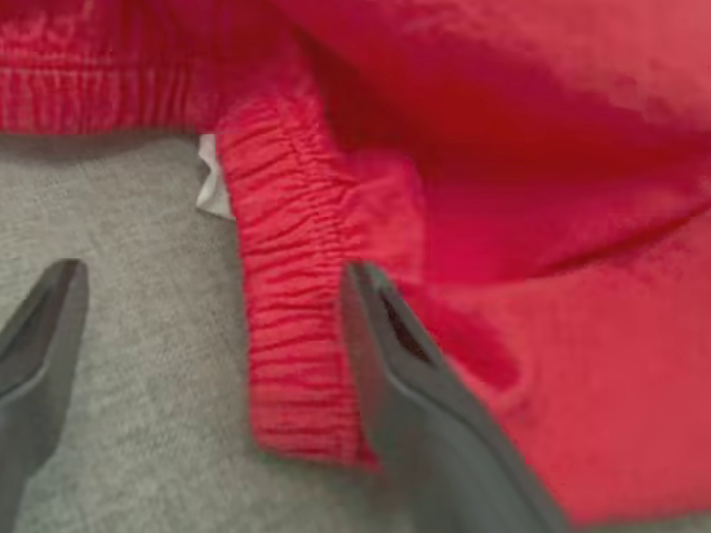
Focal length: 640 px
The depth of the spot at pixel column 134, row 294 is 113 millimeters.
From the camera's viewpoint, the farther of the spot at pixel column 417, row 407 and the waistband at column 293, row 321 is the waistband at column 293, row 321.
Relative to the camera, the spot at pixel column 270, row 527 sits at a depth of 97 millimeters.
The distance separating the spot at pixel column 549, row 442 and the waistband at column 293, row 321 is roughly 47 millimeters.
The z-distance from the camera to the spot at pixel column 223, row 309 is 118 millimeters.
